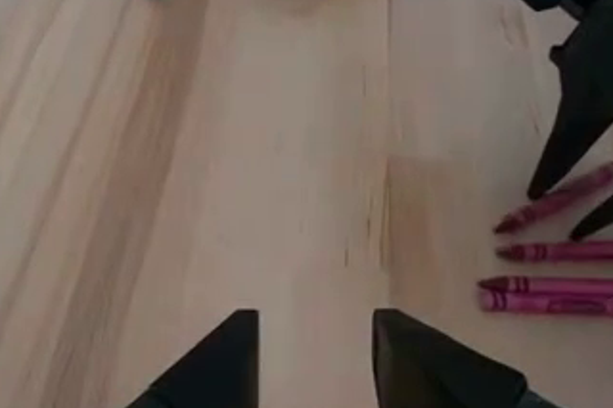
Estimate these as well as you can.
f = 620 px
1. Tell me whether the dark pink crayon at (596, 249) is left or right of the end effector.
A: left B: right
B
2. how far sideways is the magenta crayon at (587, 182) from the tool tip
A: right by 16.2 cm B: left by 16.2 cm
A
3. Project the fingertip-to-dark pink crayon at (596, 249) vector onto the approach axis: how long is it?
A: 34.5 cm B: 62.2 cm C: 10.6 cm D: 19.1 cm
D
